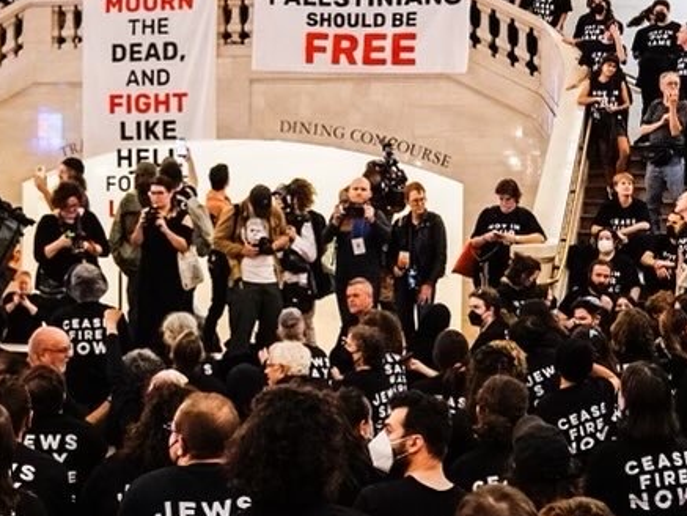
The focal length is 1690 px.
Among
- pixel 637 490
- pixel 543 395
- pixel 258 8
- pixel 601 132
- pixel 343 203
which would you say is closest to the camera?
pixel 637 490

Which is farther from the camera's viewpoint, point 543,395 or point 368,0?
point 368,0

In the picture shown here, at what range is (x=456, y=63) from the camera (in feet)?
63.5

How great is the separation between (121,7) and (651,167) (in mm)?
7608

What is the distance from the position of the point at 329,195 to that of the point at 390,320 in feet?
43.1

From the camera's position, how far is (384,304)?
13.7 meters

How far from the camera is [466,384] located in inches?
301

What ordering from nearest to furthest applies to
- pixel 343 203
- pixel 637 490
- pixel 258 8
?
1. pixel 637 490
2. pixel 343 203
3. pixel 258 8

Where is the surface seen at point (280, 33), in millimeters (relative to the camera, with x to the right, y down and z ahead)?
(-742, -2646, 19923)

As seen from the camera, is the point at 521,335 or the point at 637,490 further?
the point at 521,335

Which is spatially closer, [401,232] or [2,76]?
[401,232]

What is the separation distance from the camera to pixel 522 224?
1306cm

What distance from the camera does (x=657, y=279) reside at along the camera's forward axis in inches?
474

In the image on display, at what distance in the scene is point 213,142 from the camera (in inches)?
804

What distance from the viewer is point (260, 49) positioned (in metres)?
20.0

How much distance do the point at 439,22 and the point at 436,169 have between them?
1.86m

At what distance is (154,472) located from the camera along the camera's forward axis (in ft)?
16.4

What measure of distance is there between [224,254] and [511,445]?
6709 millimetres

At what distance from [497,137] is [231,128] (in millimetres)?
3243

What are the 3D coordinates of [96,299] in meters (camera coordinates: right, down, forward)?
(-1.40, 0.24, 9.56)

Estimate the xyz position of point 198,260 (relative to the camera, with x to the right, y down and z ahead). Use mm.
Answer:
(-1040, 17, 12155)

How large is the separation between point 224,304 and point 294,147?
819 centimetres

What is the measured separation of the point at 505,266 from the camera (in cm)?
1309
